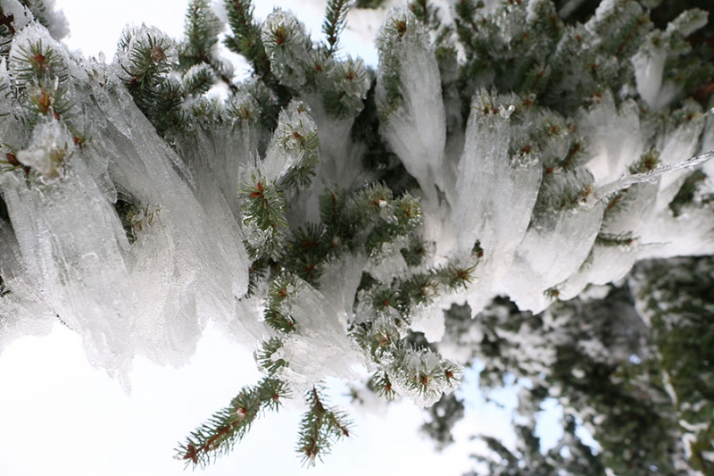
What's the spatial distance between the spot at (623, 143) and the clump of ice at (493, 194), in m? Tell me briefly. Roughly 0.160 m in a straight line.
What's the depth of the clump of ice at (493, 194) in this frame, in m? Tell me briefly. 0.413 m from the camera.
How far does the camera sit from the spot at (66, 183), in m? Tell me briefly. Around 0.274 m.
Could you check if the spot at (623, 143) is closer to the camera than 0.9 m? yes
i need the depth for the spot at (32, 237)
I need it in m. Tell me briefly. Roughly 0.294 m from the viewpoint.
depth from camera for the spot at (208, 248)
I need it in m. Tell me briefly. Approximately 0.345 m.
